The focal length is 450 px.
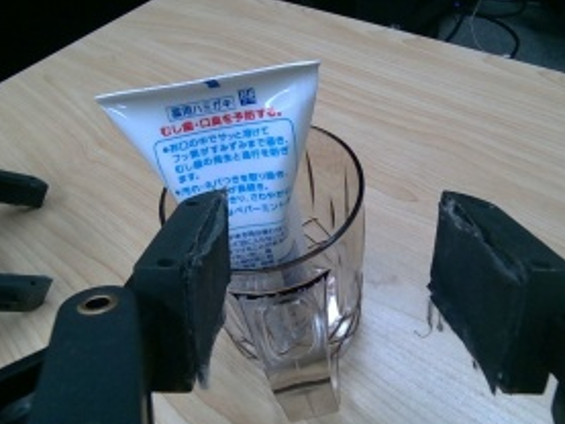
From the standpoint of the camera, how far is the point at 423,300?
0.234 m

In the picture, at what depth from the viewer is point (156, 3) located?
21.16 inches

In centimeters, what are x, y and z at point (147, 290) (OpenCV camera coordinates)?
(-2.2, 1.3, 7.3)

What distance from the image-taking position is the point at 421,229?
0.263m

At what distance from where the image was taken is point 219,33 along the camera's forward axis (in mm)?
463

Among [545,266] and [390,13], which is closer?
[545,266]

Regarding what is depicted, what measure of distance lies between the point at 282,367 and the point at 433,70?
1.009 ft

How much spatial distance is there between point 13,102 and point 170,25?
180 millimetres

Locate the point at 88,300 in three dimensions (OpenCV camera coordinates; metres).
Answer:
(-0.030, 0.014, 0.069)

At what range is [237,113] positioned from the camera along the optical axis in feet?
0.414

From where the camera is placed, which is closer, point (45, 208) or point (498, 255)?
point (498, 255)

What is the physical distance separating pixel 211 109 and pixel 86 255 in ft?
0.682

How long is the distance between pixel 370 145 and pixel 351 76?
9.0cm

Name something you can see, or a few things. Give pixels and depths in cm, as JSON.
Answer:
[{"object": "mug", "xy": [315, 302], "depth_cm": 15.4}, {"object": "tube", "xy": [223, 139], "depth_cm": 13.0}]

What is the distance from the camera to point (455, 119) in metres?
0.322

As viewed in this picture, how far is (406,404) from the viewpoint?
202mm

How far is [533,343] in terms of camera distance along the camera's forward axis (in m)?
0.073

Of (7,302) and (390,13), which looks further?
(390,13)
